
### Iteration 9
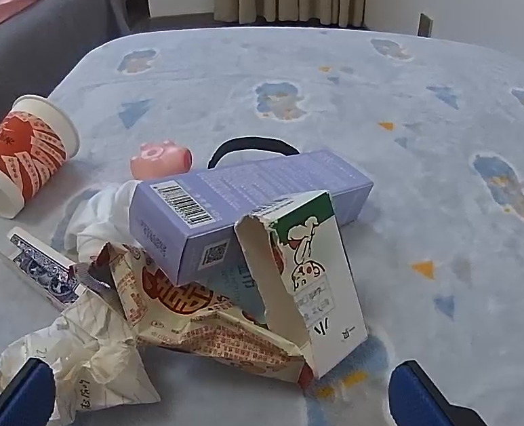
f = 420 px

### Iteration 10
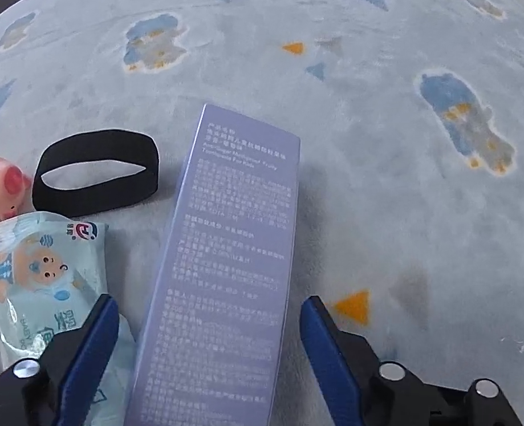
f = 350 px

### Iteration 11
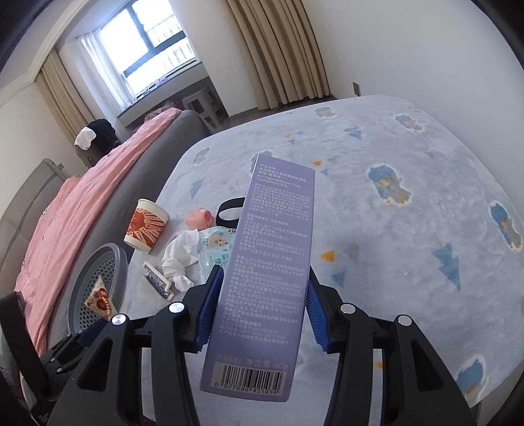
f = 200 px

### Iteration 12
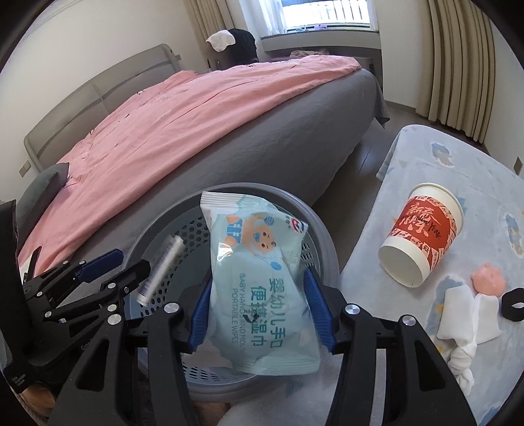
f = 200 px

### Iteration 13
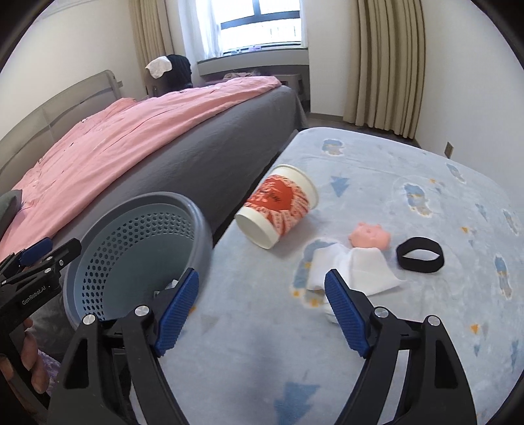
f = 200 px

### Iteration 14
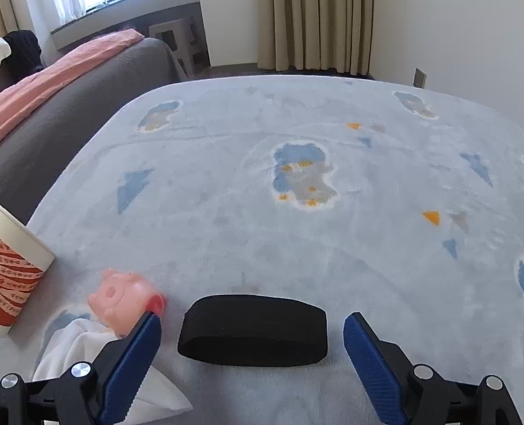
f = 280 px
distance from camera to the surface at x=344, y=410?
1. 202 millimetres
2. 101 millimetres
2
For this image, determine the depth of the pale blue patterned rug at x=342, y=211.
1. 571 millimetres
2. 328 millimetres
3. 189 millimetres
3
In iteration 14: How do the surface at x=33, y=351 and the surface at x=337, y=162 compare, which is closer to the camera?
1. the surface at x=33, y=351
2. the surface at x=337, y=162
1
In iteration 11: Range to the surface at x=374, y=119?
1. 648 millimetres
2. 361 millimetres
2
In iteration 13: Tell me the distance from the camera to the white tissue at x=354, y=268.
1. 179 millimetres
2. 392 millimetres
1
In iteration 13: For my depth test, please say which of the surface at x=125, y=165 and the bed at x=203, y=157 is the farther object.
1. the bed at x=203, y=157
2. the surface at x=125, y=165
1
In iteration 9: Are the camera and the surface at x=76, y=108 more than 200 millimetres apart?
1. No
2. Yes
2
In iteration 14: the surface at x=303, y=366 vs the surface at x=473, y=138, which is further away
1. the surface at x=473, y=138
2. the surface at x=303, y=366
1
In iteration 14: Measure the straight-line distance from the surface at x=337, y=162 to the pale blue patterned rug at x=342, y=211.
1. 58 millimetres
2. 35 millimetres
1
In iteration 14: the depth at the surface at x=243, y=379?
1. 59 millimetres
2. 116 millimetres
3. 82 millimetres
2
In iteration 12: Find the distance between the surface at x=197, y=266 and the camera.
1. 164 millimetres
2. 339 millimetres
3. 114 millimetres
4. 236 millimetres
2
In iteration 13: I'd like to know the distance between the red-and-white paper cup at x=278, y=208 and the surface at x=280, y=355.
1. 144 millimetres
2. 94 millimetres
1
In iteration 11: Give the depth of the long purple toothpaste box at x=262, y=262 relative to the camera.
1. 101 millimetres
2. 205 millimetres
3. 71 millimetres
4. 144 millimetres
1
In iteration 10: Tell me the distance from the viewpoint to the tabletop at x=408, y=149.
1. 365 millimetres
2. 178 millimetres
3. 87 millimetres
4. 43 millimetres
2
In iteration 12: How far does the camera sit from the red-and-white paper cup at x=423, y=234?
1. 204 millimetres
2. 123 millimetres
2
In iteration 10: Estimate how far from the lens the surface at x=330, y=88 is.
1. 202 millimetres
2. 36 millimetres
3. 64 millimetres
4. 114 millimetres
1
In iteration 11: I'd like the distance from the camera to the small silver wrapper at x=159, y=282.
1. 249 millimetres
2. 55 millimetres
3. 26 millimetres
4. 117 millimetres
1
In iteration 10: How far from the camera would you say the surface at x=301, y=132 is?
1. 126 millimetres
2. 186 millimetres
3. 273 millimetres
2
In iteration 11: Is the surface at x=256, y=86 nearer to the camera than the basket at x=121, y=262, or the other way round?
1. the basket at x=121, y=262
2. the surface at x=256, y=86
1
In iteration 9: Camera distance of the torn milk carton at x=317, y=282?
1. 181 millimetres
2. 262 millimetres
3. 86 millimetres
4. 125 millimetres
1
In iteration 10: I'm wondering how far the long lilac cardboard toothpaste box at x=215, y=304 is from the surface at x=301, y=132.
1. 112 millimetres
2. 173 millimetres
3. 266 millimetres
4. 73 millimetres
1
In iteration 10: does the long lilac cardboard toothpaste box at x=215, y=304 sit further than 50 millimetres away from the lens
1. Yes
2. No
1
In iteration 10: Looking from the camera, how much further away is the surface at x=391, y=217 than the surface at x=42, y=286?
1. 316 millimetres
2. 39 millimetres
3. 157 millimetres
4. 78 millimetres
2
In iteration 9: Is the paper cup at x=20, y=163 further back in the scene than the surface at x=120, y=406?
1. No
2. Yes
2
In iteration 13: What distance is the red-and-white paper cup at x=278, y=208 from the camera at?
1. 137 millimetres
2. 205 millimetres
2
